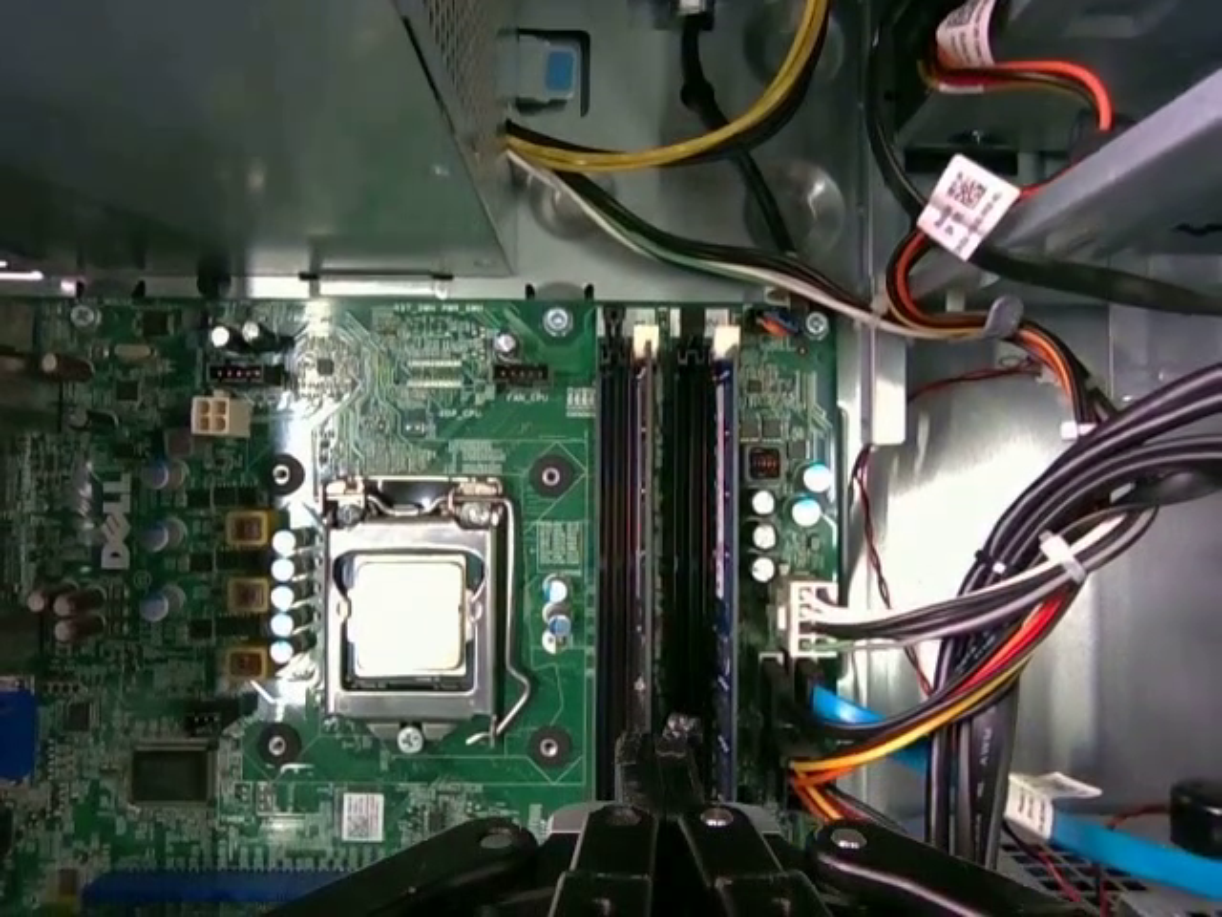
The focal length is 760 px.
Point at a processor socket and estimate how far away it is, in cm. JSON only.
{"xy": [407, 621], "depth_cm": 20.5}
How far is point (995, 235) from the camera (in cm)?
14.7
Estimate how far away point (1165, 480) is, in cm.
15.4
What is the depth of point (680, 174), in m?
0.23
